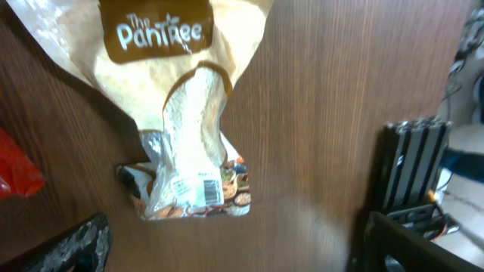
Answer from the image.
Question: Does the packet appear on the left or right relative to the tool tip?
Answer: left

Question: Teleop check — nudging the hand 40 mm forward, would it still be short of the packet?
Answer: yes

